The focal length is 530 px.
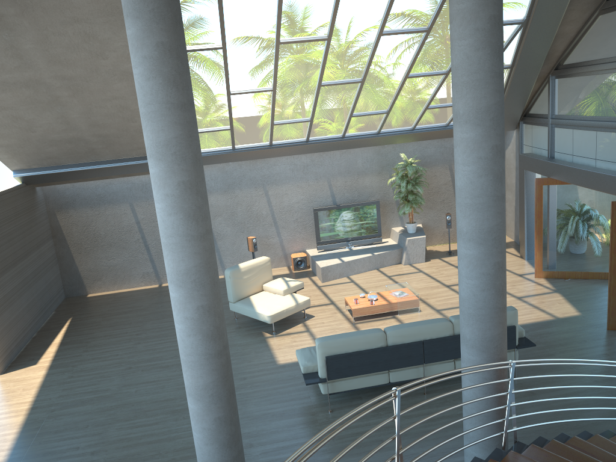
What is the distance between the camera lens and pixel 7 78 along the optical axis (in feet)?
24.8

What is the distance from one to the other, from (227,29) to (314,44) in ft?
4.48

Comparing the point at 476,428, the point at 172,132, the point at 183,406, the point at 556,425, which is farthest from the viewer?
the point at 183,406

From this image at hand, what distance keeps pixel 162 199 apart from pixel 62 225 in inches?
363

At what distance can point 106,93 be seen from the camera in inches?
327

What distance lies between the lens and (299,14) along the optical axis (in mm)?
7168

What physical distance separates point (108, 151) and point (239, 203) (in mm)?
3230

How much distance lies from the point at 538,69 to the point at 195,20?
6.20m

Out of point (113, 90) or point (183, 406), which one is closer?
point (183, 406)

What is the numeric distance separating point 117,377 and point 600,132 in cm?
853

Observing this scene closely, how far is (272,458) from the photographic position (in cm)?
586

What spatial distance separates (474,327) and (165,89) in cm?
301

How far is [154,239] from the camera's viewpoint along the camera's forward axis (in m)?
12.2

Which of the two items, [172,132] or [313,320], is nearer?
[172,132]

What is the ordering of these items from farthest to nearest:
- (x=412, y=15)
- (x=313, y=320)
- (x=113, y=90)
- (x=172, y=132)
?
1. (x=313, y=320)
2. (x=113, y=90)
3. (x=412, y=15)
4. (x=172, y=132)

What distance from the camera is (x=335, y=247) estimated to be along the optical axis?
12.5 m

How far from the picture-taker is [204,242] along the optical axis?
386cm

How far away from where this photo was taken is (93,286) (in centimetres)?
1222

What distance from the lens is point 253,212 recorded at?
12444 millimetres

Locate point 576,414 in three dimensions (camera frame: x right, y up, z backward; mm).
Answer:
(3068, -2099, -6093)

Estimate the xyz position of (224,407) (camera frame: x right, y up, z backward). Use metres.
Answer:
(-0.65, -1.37, -4.14)

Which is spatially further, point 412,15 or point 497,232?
point 412,15

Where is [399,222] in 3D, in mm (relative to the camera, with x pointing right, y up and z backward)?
(2234, 199, -13075)
